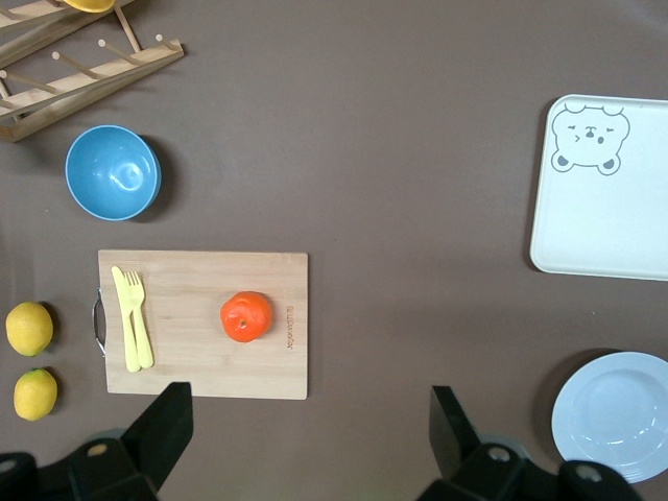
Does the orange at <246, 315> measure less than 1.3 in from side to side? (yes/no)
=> no
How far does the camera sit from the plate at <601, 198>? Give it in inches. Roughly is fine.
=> 24 in
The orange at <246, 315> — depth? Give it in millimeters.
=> 582 mm
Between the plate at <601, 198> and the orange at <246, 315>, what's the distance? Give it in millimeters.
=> 566 mm
